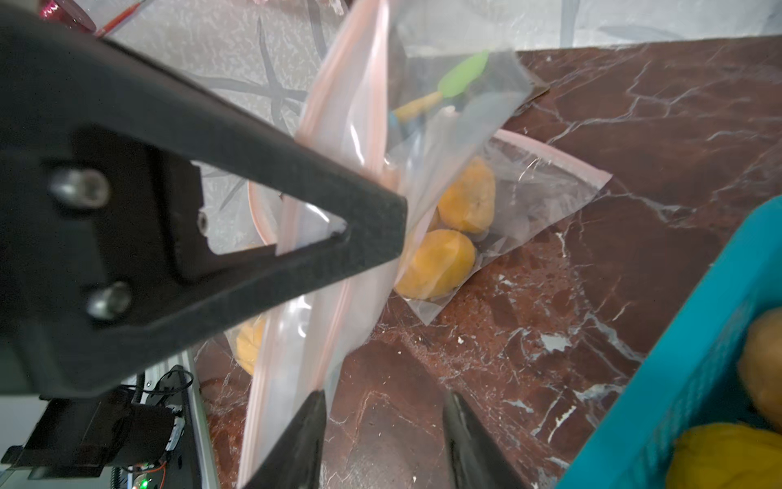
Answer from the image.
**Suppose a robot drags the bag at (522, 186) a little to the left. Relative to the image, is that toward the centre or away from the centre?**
Toward the centre.

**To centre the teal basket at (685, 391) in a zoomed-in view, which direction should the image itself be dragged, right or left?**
Left.

